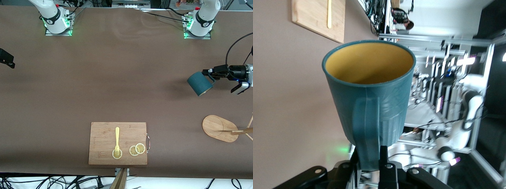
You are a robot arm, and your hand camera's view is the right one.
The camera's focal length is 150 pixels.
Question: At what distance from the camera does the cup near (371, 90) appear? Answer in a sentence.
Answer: The z-distance from the camera to the cup near (371, 90) is 0.108 metres.

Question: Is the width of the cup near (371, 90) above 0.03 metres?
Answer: Yes

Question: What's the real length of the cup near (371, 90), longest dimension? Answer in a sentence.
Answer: From one end to the other, the cup near (371, 90) is roughly 0.111 metres.

